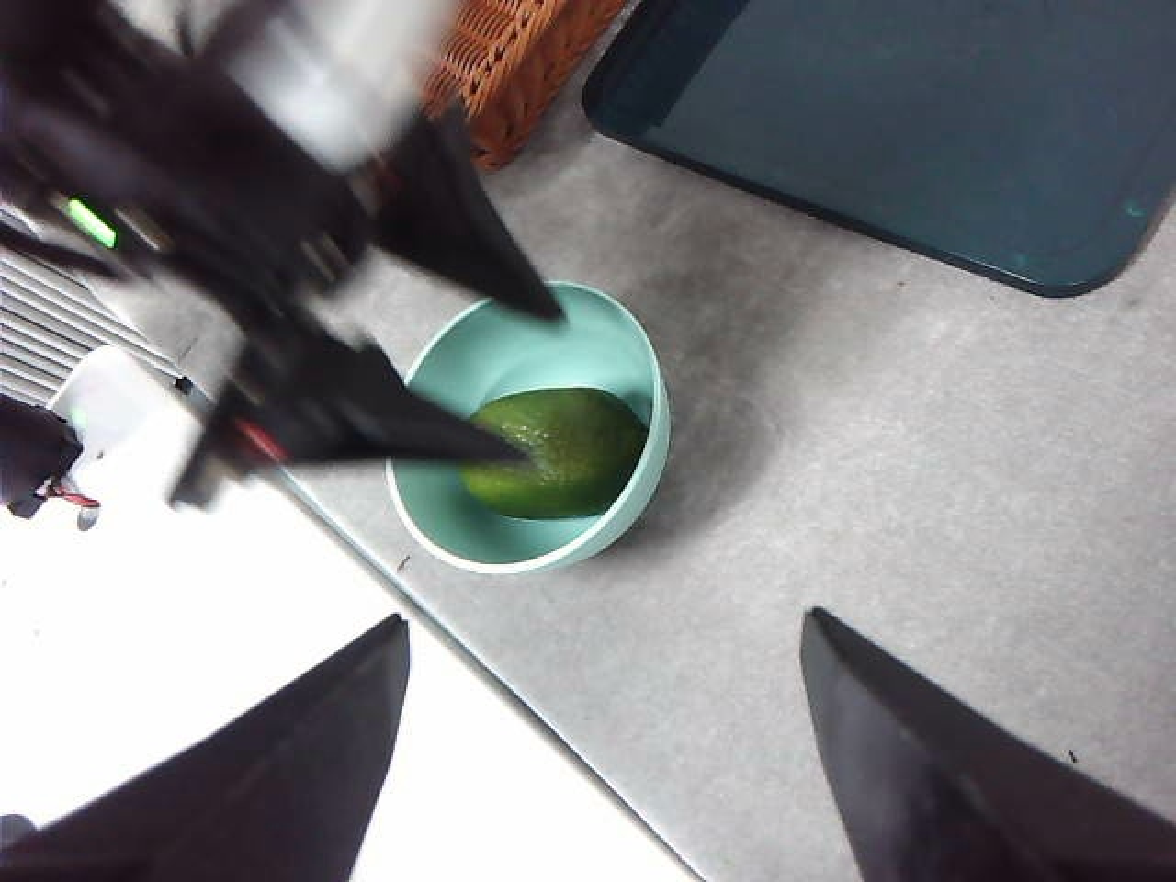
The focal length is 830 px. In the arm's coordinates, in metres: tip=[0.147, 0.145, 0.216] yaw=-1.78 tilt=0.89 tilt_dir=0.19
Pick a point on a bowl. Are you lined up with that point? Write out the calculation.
Bowl: at (585, 346)
Where the gripper would land if lowered straight down: (849, 743)
Offset right in the image ≈ -0.087 m
Offset up in the image ≈ 0.161 m
Image right, in the arm's axes = (cos(yaw), sin(yaw)) = (cos(-1.78), sin(-1.78)) = (-0.208, -0.978)
Image up, in the arm's axes = (-sin(yaw), cos(yaw)) = (0.978, -0.208)
Move = offset right × image right + offset up × image up = -0.087 × (-0.208, -0.978) + 0.161 × (0.978, -0.208) = (0.176, 0.052) m
Target = tip + move = (0.147, 0.145) + (0.176, 0.052) = (0.323, 0.197) m
Distance to move = √(0.176² + 0.052²) = 0.184 m
Lined up (within 0.02 m)? 0.184 ≥ 0.02, so no
